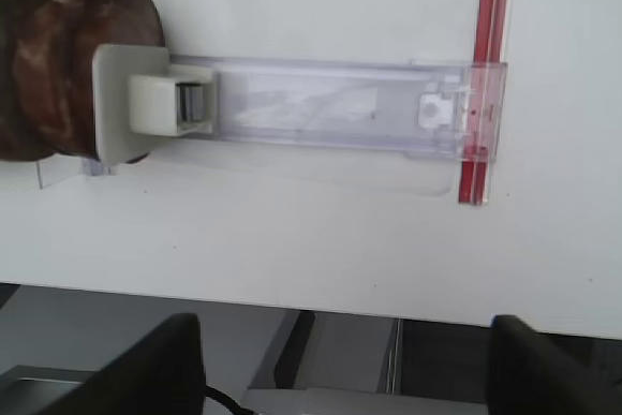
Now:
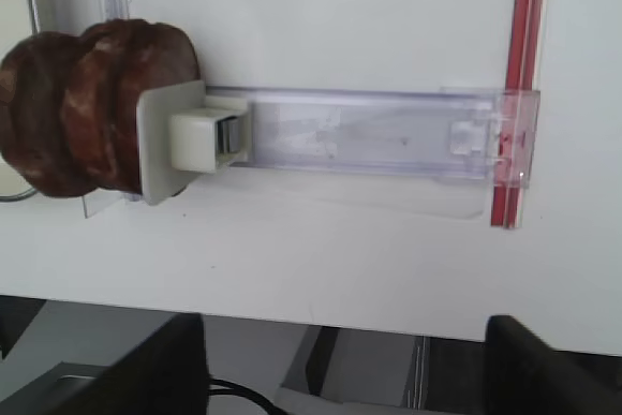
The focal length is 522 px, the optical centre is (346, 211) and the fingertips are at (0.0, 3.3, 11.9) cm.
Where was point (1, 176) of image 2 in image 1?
out of view
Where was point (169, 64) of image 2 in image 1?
[131, 24]
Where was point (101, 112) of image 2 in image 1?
[55, 65]
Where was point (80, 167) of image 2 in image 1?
[33, 127]
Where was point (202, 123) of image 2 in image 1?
[162, 84]
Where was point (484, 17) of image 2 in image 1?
out of view
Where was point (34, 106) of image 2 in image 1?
out of view
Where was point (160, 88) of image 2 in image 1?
[119, 44]
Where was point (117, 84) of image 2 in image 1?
[74, 38]
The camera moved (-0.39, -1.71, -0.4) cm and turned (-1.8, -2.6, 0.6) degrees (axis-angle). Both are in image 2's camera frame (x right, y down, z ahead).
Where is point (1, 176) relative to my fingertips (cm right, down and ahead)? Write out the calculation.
Same point in image 1: out of view, so can't triangulate
Estimated depth ≈ 23.9 cm
Right of the camera ≈ -15.6 cm
Down from the camera ≈ -1.6 cm
Offset = (right, down, depth) − fingertips = (-15.6, -1.6, 23.9) − (0.0, 3.3, 11.9) = (-15.6, -4.9, 12.0) cm
Would closing now pinch that exact spot? no
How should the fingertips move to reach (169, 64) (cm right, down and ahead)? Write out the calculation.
Same point in image 1: (131, 24)
Lens distortion: small
Without the rotation = (131, 24) rotated by (1.8, 2.6, -0.6) degrees = (154, 11)
Parallax in y = 11 − 64 = -53 px
Pixels from centre = 11 − 211 = -200 px
Depth = (focal length × move down − pixels from centre × move ahead) ÷ parallax = (522 × (-1.71) − (-200) × (-0.4)) ÷ (-53) = (-892.62 − 80) ÷ (-53) = -972.62 ÷ (-53) = 18.4 cm
Right of the camera = (x − centre x) × depth ÷ focal length = (169 − 346) × 18.4 ÷ 522 = -6.2 cm
Down from the camera = (y − centre y) × depth ÷ focal length = (64 − 211) × 18.4 ÷ 522 = -5.2 cm
Offset = (right, down, depth) − fingertips = (-6.2, -5.2, 18.4) − (0.0, 3.3, 11.9) = (-6.2, -8.5, 6.5) cm
Would closing now pinch that exact spot? no
